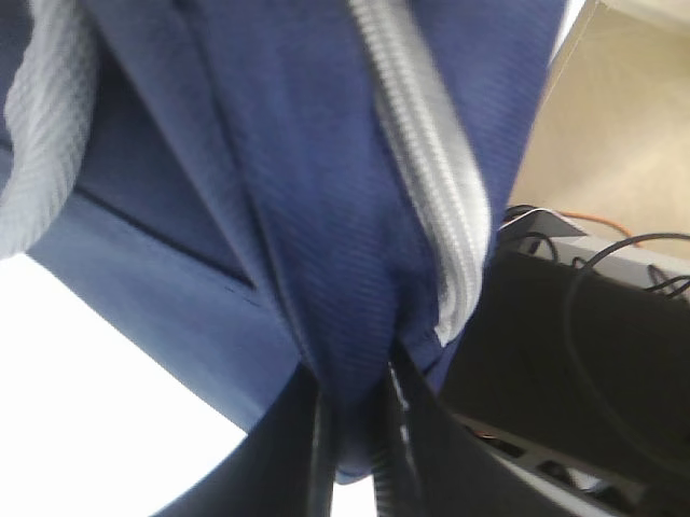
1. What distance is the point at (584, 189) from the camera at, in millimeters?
1265 mm from the camera.
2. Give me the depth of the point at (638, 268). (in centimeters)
Somewhere near 73.0 cm.
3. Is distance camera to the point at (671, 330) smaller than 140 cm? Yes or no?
Yes
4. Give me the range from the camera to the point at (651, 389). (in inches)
Its depth is about 23.5 in.
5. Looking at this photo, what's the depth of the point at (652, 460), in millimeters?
The depth is 552 mm.
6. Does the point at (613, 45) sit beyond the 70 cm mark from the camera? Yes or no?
Yes
